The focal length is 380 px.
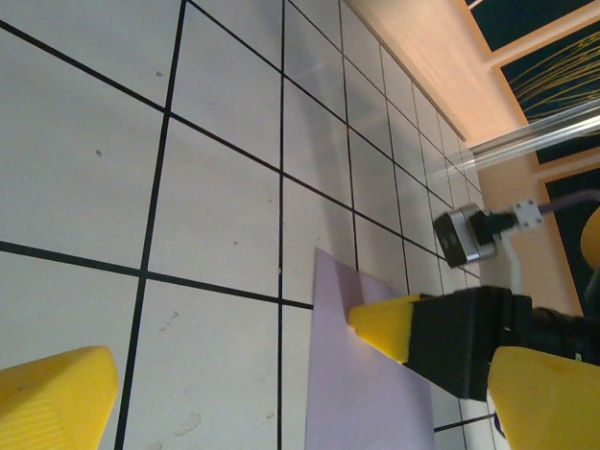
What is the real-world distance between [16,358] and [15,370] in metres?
0.086

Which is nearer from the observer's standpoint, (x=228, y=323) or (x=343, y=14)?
(x=228, y=323)

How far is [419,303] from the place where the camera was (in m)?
0.216

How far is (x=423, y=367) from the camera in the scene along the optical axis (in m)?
0.208

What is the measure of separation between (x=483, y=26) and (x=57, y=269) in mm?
644

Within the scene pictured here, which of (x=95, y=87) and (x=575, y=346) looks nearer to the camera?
(x=95, y=87)

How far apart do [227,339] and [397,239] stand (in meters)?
0.262

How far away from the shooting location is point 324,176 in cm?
34.4

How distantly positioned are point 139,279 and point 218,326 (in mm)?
53

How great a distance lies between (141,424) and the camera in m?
0.170

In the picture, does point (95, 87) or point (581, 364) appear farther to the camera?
point (95, 87)

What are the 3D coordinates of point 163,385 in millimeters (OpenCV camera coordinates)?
(-66, 78, 183)

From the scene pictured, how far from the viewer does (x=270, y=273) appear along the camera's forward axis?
10.19 inches

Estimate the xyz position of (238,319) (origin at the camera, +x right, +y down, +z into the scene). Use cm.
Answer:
(-3.7, 5.7, 22.8)

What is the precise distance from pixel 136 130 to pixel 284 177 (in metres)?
0.120

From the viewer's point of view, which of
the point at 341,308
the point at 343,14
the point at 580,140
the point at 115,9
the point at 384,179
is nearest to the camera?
the point at 115,9

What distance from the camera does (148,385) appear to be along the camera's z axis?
177mm

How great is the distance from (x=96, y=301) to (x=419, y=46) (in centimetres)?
59.9

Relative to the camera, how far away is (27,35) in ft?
0.579

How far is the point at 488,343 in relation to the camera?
210 millimetres

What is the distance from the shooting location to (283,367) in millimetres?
246

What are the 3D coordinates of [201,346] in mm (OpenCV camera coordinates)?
(-53, 66, 204)

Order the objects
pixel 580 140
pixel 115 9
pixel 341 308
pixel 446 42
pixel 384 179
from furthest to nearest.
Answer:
pixel 580 140, pixel 446 42, pixel 384 179, pixel 341 308, pixel 115 9
